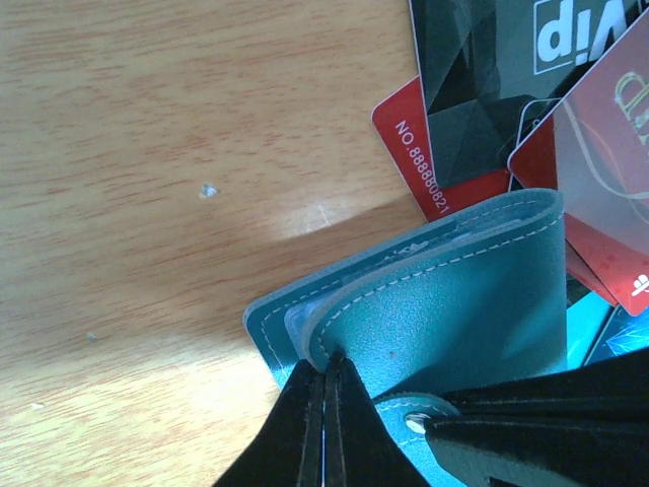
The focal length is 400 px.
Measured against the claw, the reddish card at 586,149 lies right.
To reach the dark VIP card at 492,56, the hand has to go right.
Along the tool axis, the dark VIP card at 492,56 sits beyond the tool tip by 2.5 centimeters.
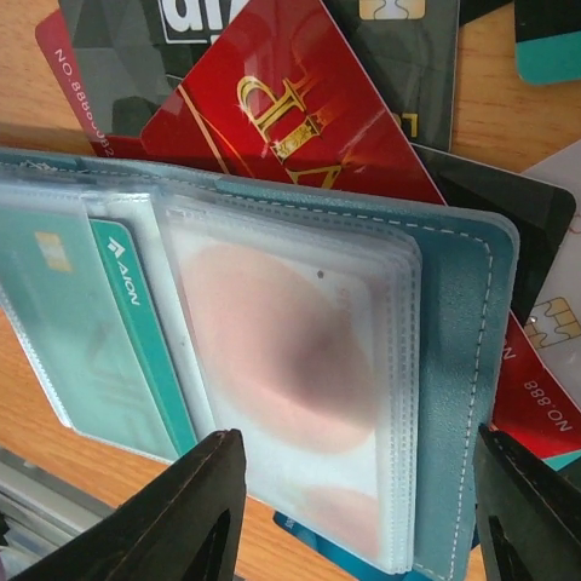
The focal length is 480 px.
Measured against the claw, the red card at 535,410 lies right.
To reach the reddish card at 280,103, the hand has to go left.
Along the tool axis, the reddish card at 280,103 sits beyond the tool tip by 2.2 centimeters.
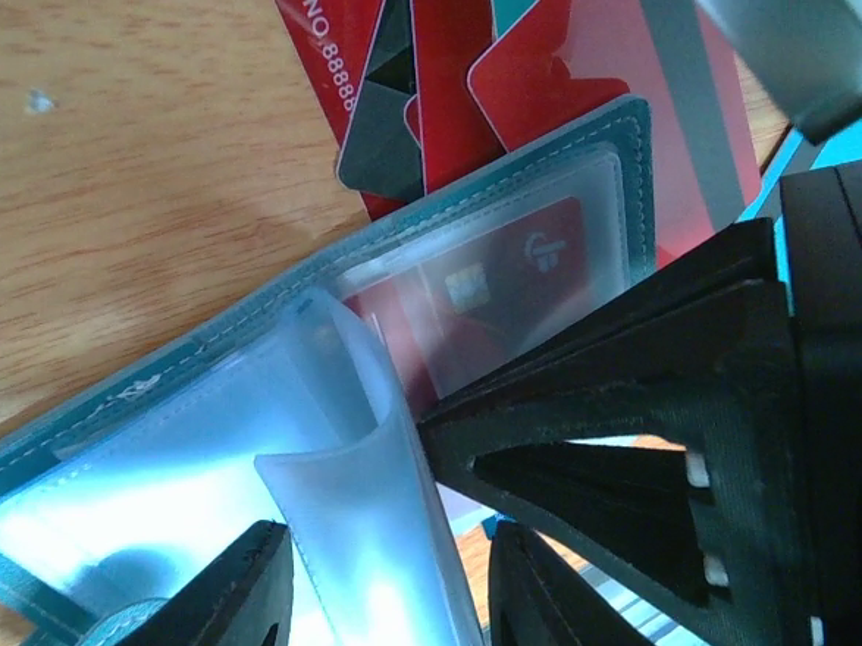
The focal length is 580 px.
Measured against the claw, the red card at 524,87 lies right.
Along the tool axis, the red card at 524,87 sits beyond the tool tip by 4.9 centimeters.
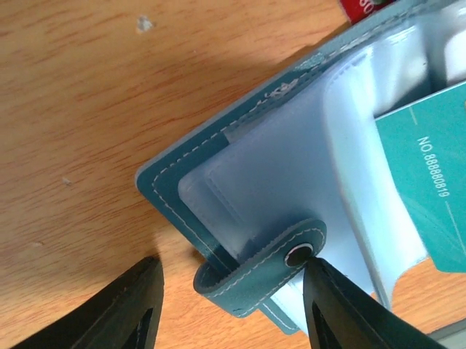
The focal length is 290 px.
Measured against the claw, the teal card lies right.
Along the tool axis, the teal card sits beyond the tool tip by 0.5 centimeters.
